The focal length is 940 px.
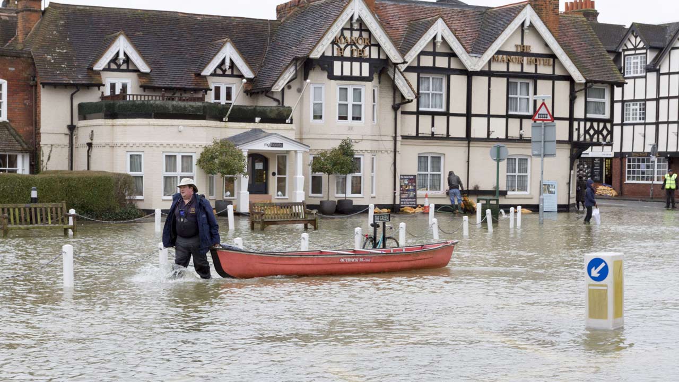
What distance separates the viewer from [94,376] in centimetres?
973

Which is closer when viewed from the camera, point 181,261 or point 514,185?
point 181,261

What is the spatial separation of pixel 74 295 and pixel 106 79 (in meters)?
23.2

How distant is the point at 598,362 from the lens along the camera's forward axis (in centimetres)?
1048

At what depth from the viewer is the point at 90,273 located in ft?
58.7

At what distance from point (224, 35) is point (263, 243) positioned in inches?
763

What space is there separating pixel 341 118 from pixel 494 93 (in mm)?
7762

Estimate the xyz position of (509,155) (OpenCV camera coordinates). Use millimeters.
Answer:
(7707, -1599, 42719)

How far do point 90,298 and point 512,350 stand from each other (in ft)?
23.0

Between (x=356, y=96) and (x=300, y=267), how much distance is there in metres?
22.1

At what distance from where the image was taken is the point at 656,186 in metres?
59.1

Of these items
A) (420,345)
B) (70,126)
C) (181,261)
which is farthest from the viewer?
(70,126)

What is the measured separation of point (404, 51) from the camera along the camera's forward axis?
1593 inches

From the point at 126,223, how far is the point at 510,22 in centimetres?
1948

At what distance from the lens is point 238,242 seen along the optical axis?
1806 centimetres

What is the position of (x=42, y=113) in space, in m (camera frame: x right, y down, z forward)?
(-11.46, -2.99, 36.31)

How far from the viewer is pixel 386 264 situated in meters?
18.4

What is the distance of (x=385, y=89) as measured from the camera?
39.9 metres

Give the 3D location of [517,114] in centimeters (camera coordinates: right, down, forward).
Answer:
(805, -344, 4262)

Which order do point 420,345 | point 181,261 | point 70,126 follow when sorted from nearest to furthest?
point 420,345 → point 181,261 → point 70,126

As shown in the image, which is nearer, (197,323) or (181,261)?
(197,323)

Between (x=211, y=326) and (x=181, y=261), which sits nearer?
(x=211, y=326)

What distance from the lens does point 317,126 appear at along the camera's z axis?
126ft
